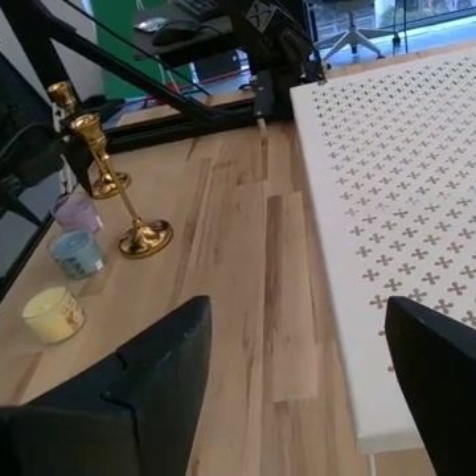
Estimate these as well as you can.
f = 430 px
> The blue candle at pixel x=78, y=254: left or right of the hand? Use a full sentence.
Aligning the TCP with the blue candle at pixel x=78, y=254 requires a shift to the left.
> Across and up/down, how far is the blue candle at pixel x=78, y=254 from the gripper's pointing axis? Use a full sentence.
To line the gripper up with the blue candle at pixel x=78, y=254 in its own frame, it should move 22.3 cm to the left and 13.1 cm down.
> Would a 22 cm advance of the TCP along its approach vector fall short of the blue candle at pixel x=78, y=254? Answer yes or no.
Yes.
